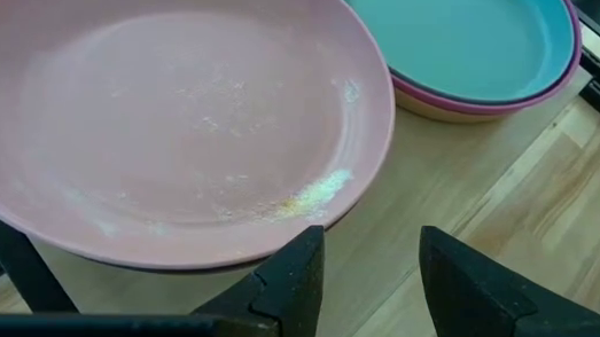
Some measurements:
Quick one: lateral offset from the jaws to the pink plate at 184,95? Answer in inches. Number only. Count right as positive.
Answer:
-3.7
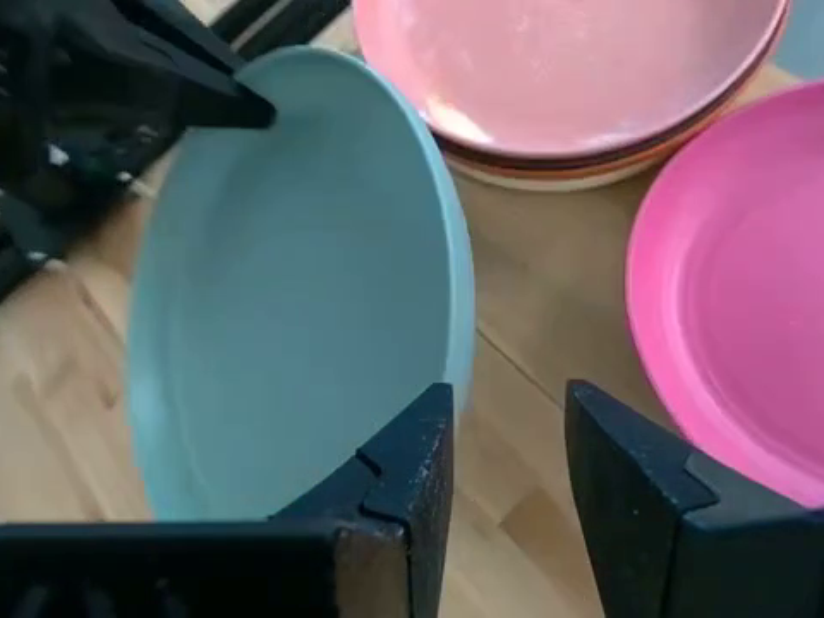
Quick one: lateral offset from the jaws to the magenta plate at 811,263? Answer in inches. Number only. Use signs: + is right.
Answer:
5.4
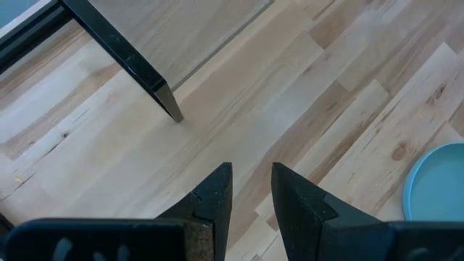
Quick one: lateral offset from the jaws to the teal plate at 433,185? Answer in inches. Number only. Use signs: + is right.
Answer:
12.1
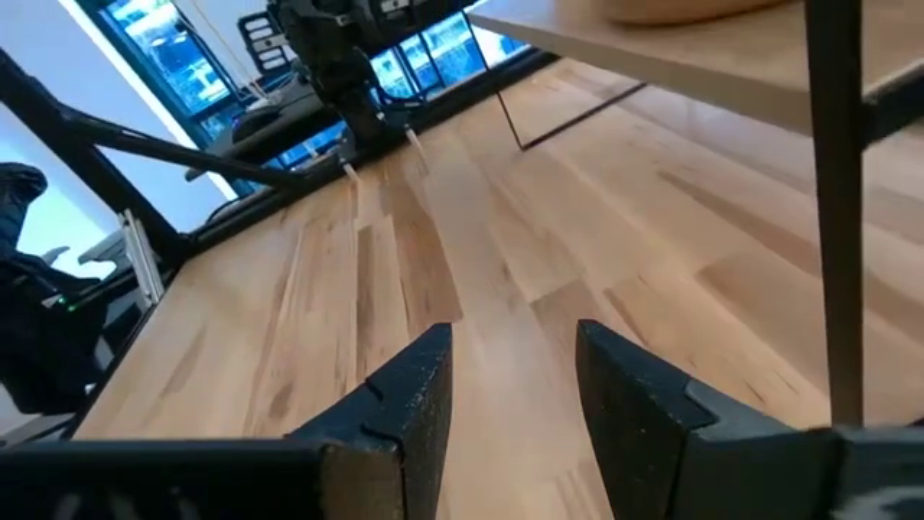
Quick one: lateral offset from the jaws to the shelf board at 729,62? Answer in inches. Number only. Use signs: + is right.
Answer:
2.4
